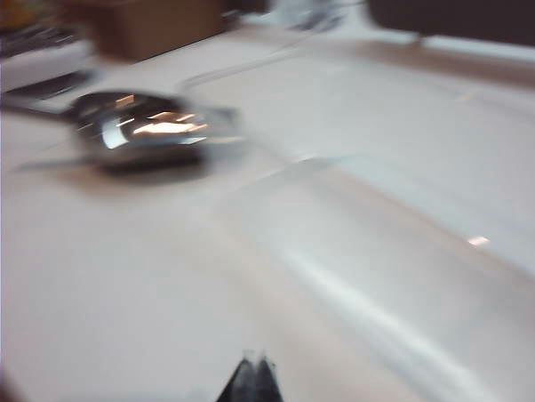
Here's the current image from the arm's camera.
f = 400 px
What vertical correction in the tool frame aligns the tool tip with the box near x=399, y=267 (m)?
Down: 0.066 m.
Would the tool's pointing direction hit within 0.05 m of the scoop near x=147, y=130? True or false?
False.
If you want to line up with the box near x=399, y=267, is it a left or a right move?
Right.
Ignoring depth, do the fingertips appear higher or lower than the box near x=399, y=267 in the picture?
Lower.
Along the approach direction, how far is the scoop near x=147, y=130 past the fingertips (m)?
0.304 m.
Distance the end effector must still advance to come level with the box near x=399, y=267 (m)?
0.159 m.
